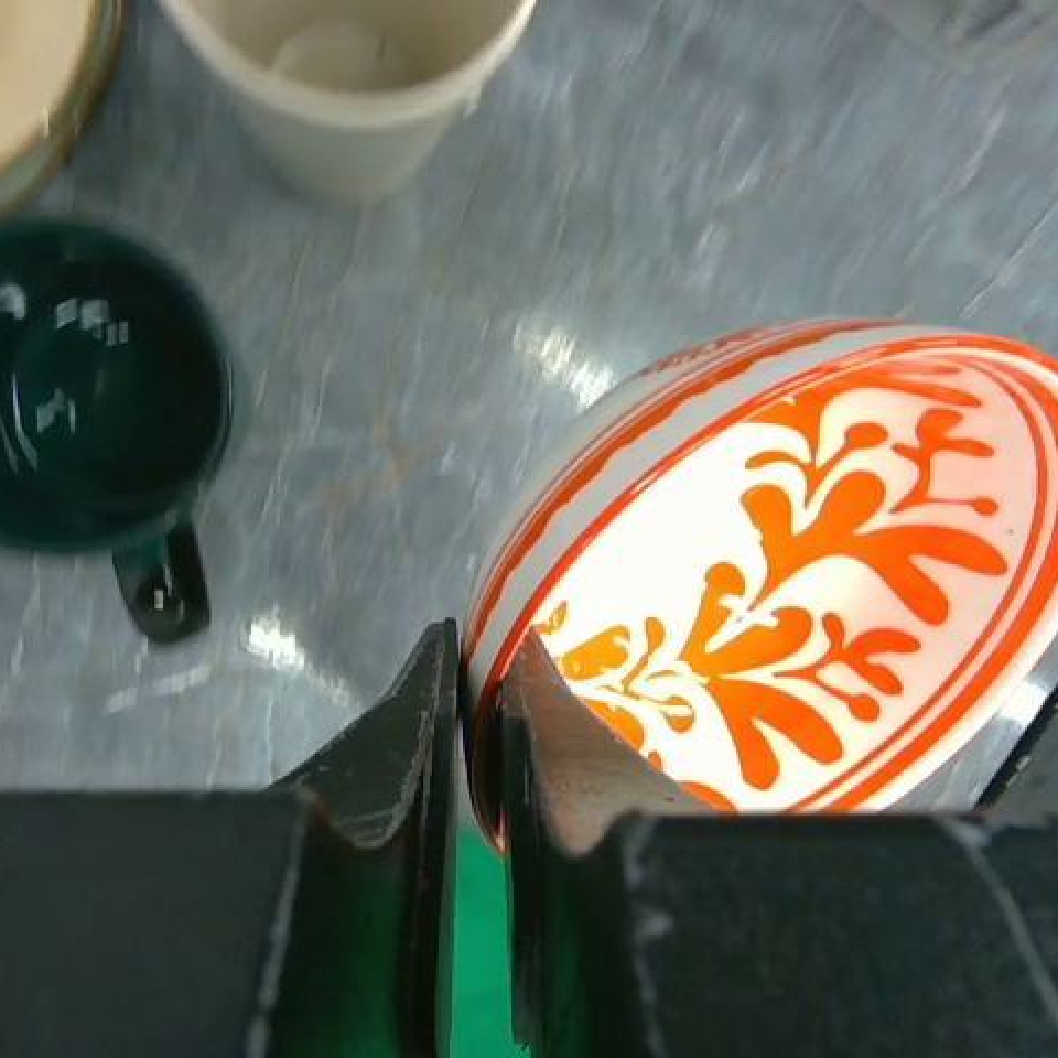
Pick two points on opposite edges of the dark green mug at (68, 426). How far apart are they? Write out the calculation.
Actual size ≈ 8.4 cm
Opposite edges: (0, 543), (163, 263)
Size in the image = sqrt((163 - 0)^2 + (543 - 263)^2) = 324 px
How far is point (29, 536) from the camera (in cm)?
22.7
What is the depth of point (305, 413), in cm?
31.2
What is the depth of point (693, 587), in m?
0.182
